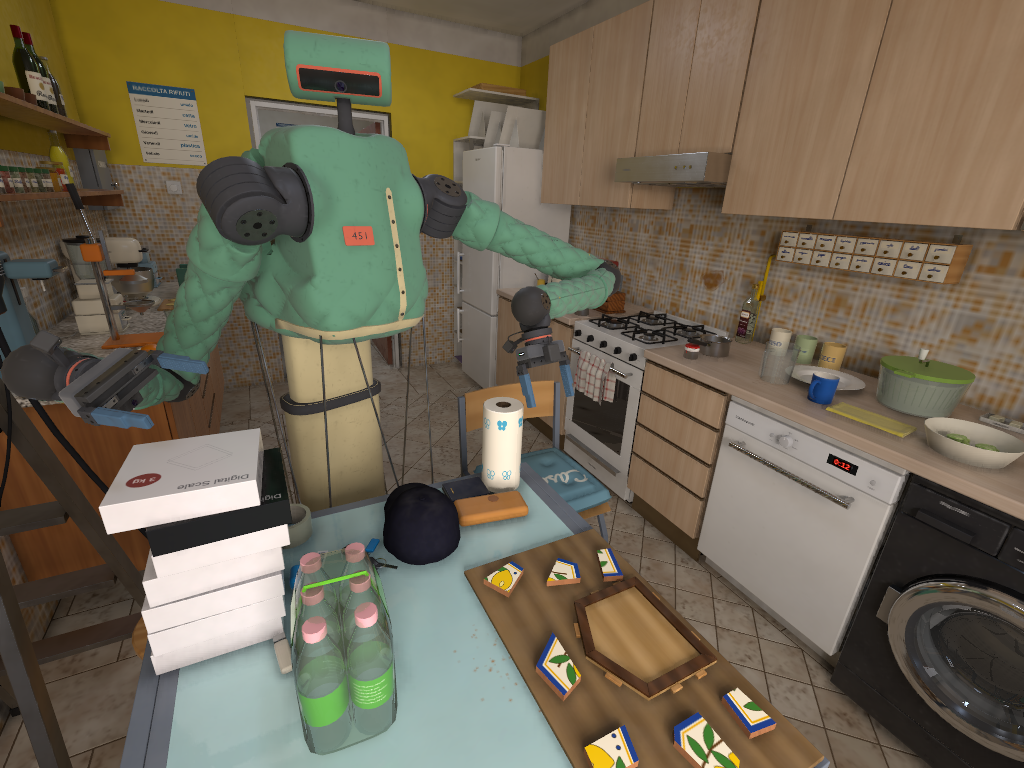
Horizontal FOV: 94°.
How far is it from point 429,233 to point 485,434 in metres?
0.55

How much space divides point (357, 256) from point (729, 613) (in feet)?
6.32

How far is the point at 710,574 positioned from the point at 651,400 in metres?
0.81

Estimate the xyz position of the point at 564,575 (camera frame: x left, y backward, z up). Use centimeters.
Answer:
(-10.6, -96.3, -38.8)

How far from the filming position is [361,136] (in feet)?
3.37

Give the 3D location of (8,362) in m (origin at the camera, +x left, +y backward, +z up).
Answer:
(0.714, -0.674, 0.030)

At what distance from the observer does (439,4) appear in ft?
10.97

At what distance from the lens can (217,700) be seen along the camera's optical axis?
72.2cm

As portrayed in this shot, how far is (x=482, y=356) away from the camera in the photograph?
12.689ft

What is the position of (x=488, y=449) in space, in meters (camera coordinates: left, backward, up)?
(0.061, -1.223, -0.169)

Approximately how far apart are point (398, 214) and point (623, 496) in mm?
1934

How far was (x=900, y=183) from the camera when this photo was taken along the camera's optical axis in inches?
59.91

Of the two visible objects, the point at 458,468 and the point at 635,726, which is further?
the point at 458,468

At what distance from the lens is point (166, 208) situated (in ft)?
10.69

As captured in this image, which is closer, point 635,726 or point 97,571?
point 635,726

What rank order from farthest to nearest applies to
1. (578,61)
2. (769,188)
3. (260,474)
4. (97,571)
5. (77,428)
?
(578,61)
(769,188)
(77,428)
(97,571)
(260,474)

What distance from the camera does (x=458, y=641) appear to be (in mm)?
835

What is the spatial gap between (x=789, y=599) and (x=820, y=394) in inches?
29.92

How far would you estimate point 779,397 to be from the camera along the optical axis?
170.2cm

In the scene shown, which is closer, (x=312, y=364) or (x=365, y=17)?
(x=312, y=364)

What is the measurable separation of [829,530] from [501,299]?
8.115ft

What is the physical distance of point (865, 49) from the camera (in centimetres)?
155.7

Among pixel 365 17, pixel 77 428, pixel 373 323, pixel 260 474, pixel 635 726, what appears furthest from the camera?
pixel 365 17
